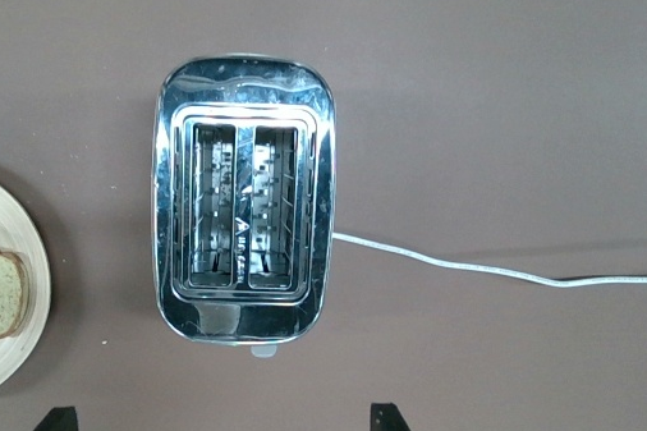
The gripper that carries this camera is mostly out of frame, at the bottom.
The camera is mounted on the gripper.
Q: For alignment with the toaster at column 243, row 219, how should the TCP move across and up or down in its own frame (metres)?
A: 0.001 metres right; 0.041 metres up.
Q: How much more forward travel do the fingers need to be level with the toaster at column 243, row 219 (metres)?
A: 0.265 metres.
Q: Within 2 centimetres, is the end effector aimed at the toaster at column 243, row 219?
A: Nope.
